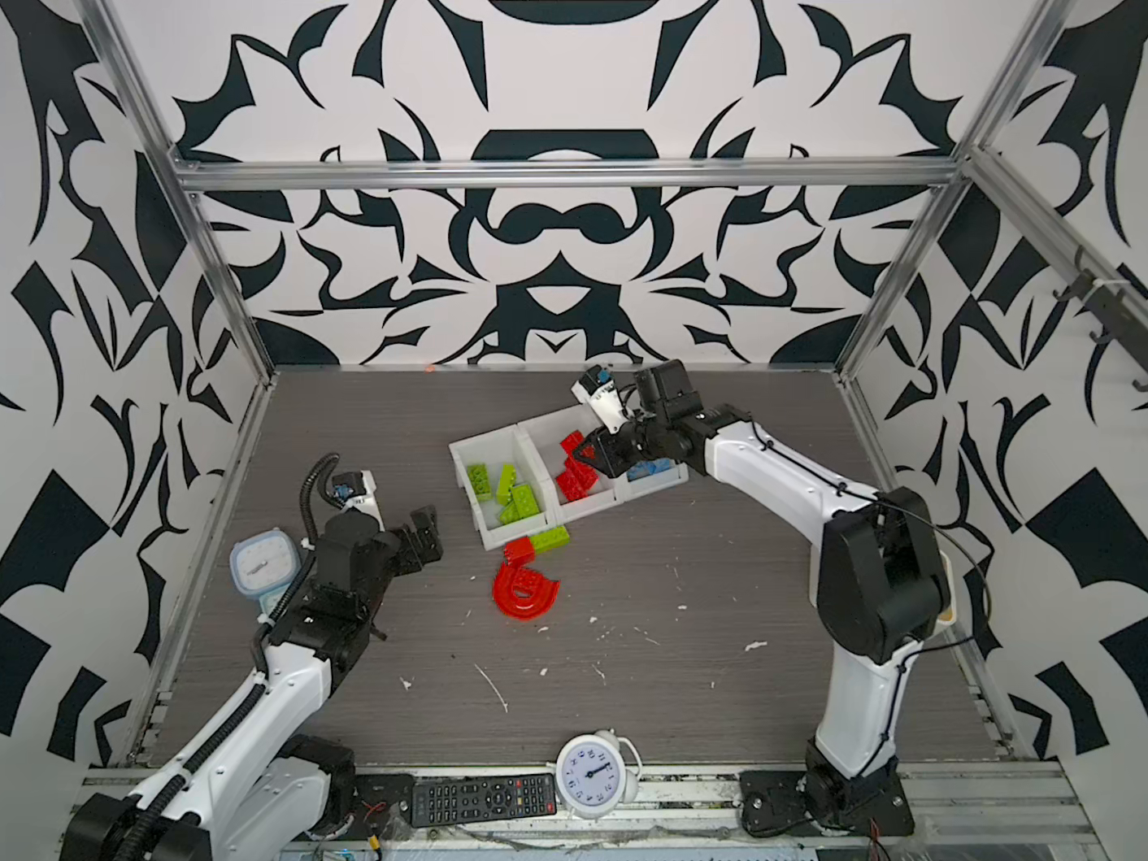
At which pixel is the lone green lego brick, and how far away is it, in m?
(478, 472), 1.044 m
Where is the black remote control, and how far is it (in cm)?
(434, 801), 74.2 cm
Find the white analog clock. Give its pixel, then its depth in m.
(597, 772), 0.756 m
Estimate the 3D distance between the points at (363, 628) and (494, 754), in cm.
30.1
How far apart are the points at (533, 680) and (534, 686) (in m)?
0.009
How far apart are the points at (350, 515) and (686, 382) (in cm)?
42.6
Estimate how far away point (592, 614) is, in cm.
91.9
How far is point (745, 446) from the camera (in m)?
0.647
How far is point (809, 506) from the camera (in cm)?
56.5
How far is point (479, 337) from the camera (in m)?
1.228
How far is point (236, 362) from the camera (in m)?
1.227
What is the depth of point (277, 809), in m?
0.566
